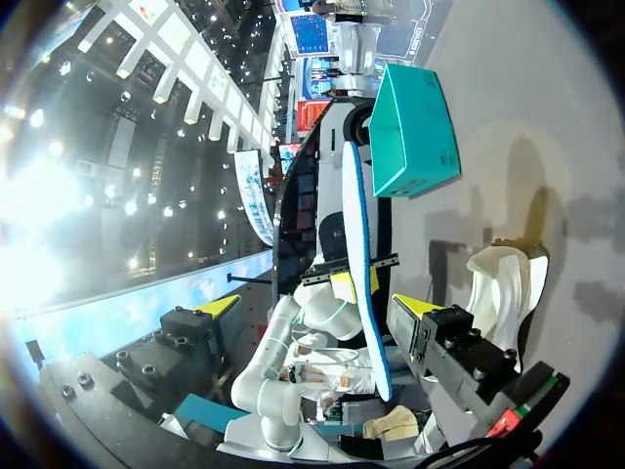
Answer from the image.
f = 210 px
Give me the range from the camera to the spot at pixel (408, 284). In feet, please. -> About 2 ft.
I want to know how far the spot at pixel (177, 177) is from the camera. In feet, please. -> About 16 ft.
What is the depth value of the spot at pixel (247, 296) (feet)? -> About 24 ft.
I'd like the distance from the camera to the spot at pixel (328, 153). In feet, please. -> About 9 ft.
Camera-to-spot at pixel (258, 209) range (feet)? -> About 24 ft.
